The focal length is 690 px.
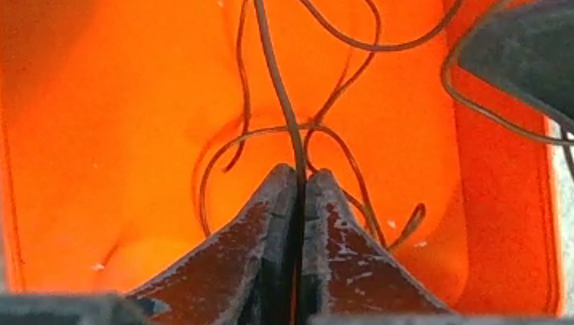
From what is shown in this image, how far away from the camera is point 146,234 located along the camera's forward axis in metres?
0.246

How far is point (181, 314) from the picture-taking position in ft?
0.243

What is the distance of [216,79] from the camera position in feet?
0.824

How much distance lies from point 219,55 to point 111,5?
4.2 centimetres

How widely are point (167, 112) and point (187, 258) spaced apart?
155 millimetres

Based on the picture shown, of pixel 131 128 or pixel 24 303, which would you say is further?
pixel 131 128

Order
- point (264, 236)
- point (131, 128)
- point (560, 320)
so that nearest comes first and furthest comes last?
point (560, 320)
point (264, 236)
point (131, 128)

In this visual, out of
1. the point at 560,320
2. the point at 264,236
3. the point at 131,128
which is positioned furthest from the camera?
the point at 131,128

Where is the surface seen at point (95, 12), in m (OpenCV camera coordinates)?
(-0.064, -0.051, 0.233)

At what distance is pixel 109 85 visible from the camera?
0.236 meters

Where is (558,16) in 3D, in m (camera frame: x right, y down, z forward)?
(0.063, -0.034, 0.154)

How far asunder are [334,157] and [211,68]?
61mm

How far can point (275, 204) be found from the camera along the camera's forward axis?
0.117 meters

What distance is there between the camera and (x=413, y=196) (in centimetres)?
28.9

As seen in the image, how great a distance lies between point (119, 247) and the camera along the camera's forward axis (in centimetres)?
24.2

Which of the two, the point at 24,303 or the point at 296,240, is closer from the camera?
the point at 24,303

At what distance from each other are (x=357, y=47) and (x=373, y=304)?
204 millimetres

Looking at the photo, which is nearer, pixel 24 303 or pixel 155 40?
pixel 24 303

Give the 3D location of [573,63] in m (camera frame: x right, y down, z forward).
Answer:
(0.068, -0.023, 0.158)

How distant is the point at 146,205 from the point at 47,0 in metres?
0.076

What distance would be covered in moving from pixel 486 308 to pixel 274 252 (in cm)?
21.5

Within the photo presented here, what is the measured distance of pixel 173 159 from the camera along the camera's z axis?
0.812ft

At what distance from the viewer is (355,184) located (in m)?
0.278
